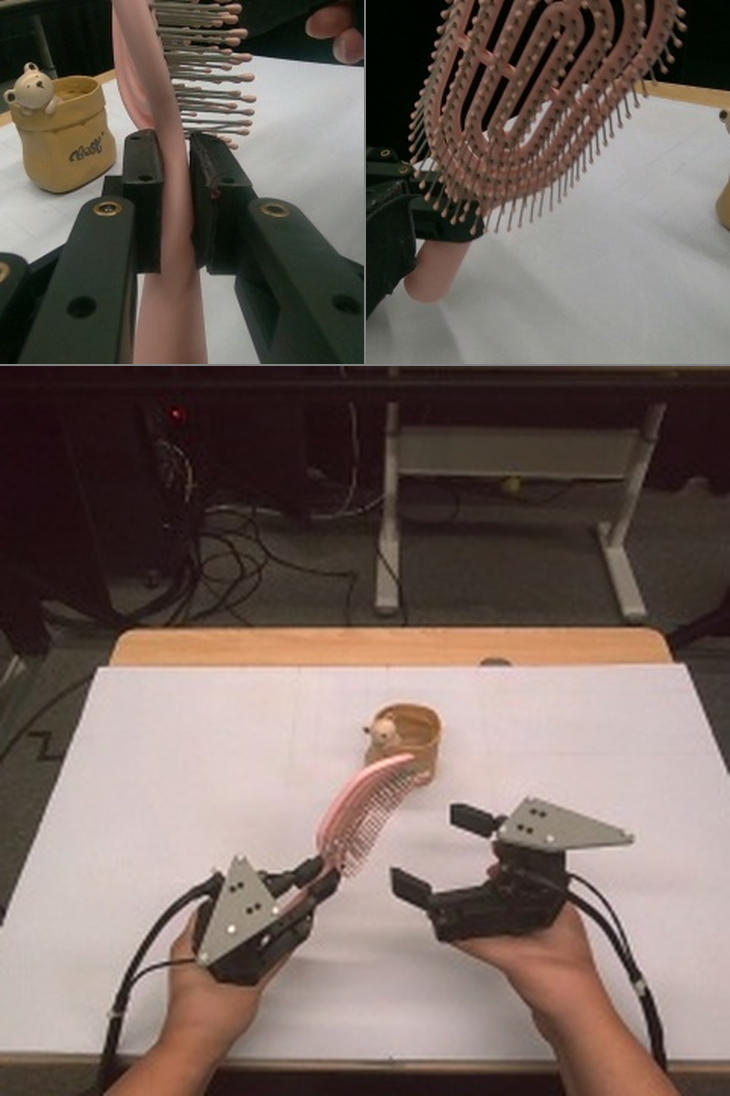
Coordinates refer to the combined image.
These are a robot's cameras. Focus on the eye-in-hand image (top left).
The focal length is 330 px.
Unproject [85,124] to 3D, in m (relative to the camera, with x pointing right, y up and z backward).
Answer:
(-0.079, 0.047, -0.264)

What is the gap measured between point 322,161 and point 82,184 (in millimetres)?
210

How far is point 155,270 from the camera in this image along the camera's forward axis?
0.283 feet

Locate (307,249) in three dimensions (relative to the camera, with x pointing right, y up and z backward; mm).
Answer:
(24, -13, -66)

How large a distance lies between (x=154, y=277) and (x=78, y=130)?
19.5cm

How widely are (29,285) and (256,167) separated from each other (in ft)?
0.837

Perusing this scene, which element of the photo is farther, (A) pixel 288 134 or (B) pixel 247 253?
(A) pixel 288 134

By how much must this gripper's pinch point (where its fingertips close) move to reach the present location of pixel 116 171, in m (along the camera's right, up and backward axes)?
(-0.058, 0.005, -0.195)

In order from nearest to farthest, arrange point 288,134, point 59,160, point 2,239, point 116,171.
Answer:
point 2,239
point 59,160
point 116,171
point 288,134

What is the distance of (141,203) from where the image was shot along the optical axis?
0.084 m

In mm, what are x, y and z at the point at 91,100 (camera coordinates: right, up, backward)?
(-73, 66, -261)

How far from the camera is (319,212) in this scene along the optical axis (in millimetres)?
243

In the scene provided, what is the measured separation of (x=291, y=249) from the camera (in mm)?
66

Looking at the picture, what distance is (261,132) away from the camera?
1.135ft

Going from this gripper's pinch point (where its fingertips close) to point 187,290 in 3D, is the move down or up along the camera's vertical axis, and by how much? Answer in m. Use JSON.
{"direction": "down", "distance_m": 0.035}

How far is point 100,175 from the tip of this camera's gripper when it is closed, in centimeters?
20.3

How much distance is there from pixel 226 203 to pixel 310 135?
0.913ft

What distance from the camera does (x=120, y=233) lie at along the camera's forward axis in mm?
69

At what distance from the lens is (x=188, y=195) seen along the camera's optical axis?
10.1 cm

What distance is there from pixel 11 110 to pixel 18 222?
9.0 centimetres

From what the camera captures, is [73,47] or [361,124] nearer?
[361,124]

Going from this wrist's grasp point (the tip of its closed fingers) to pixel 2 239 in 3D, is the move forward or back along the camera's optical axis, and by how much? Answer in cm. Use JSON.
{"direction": "forward", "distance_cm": 13.1}

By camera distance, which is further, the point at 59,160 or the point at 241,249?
the point at 59,160

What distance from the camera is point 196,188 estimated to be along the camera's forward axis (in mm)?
100

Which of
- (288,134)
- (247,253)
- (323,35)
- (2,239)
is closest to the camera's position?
(247,253)

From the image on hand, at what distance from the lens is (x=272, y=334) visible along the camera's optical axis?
0.071m

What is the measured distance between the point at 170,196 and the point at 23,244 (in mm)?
178
